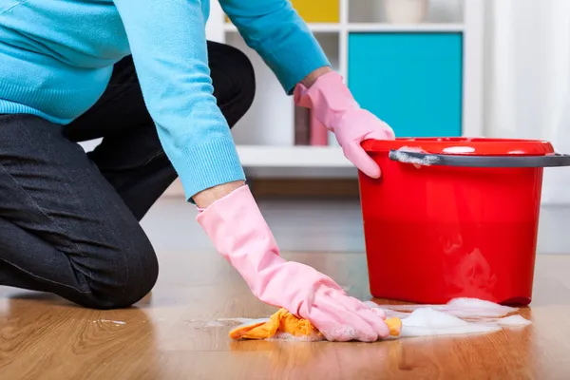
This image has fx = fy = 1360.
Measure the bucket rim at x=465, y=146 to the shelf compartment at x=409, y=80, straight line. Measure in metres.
1.99 m
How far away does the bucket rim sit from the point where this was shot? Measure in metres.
1.94 m
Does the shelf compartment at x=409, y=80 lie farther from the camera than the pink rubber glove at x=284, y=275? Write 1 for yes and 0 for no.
1
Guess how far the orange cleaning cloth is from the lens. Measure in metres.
1.80 m
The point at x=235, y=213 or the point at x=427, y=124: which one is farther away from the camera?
the point at x=427, y=124
